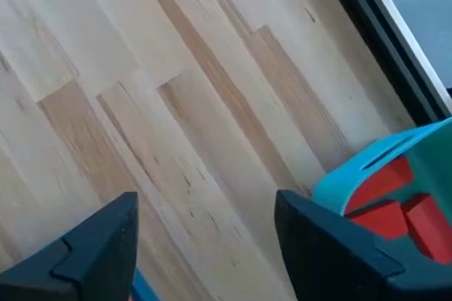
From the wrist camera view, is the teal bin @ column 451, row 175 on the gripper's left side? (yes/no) No
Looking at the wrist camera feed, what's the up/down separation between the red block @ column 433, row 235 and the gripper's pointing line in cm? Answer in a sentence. From the hand camera's perspective, the red block @ column 433, row 235 is offset from the gripper centerline by 13.2cm down.
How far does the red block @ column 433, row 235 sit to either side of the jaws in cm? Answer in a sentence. The left/right gap between the gripper fingers and the red block @ column 433, row 235 measures 21.6cm to the right.
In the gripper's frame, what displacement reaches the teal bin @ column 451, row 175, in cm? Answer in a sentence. In the end effector's own frame, reaching the teal bin @ column 451, row 175 takes a move of 23.0cm to the right, 8.1cm down and 19.2cm forward.
